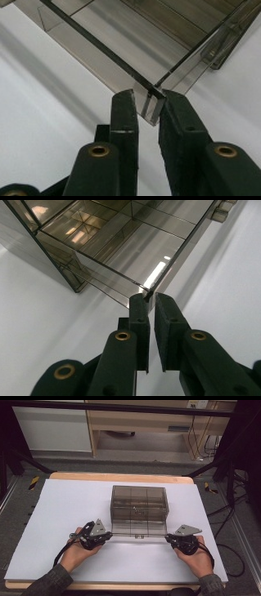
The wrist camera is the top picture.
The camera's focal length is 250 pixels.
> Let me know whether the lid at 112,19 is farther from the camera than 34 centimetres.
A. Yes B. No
B
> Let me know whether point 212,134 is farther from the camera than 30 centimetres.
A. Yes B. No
B
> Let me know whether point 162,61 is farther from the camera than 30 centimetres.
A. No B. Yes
A
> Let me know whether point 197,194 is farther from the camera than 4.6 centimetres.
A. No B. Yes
B
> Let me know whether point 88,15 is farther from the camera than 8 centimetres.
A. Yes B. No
A
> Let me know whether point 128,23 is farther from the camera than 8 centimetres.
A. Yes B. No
A
